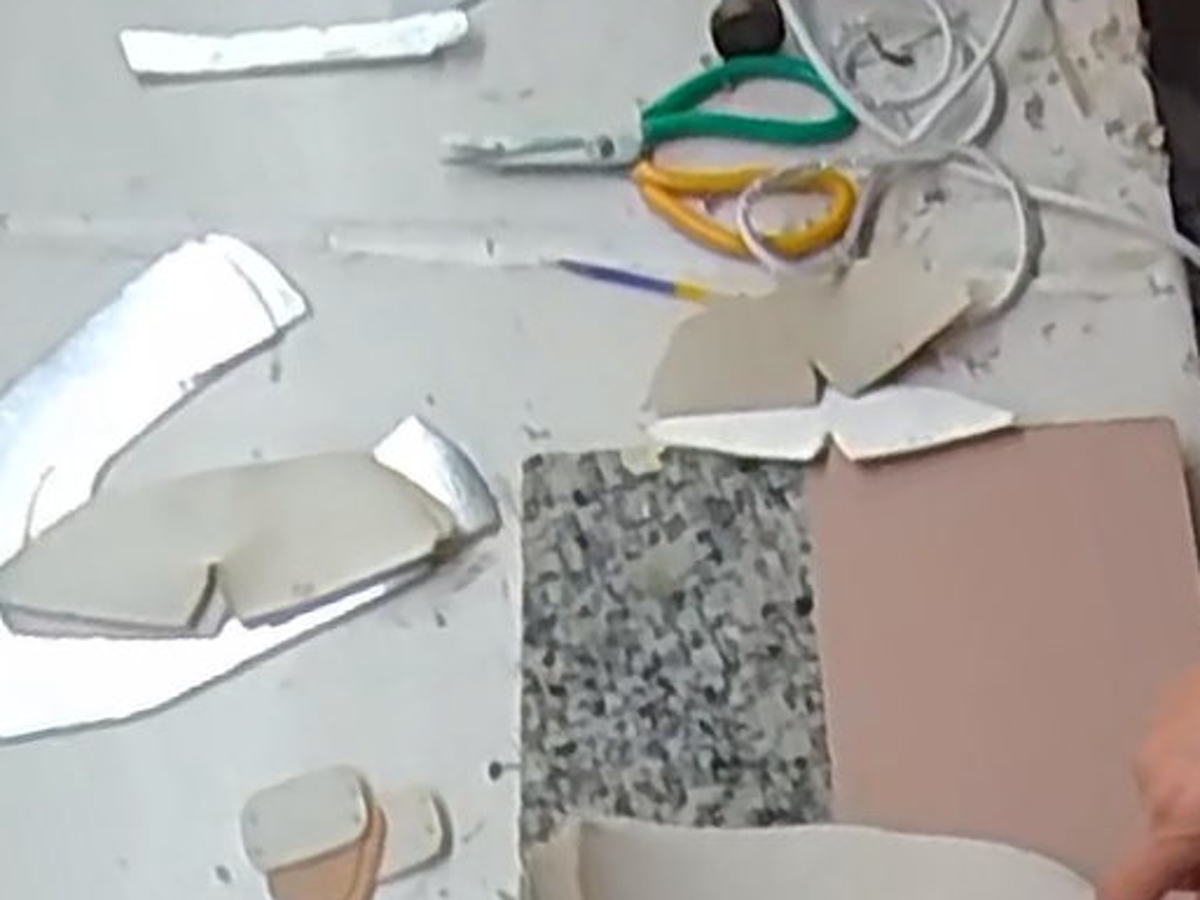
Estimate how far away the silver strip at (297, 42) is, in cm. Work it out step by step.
Edges: (124, 60), (474, 36)
Physical size ~ 17.3 cm
Apparent size = sqrt((474 - 124)**2 + (60 - 36)**2) = 351 px
Focal length ~ 1610 px
Depth = focal length * physical size / apparent size = 1610 * 17.3 / 351 = 79.4 cm
